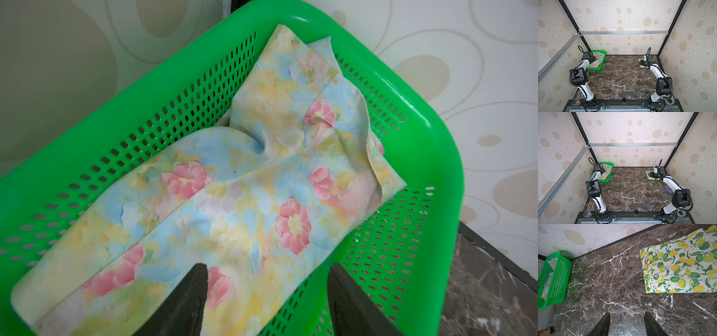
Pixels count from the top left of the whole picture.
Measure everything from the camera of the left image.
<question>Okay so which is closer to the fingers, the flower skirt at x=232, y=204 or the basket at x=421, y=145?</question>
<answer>The flower skirt is nearest.</answer>
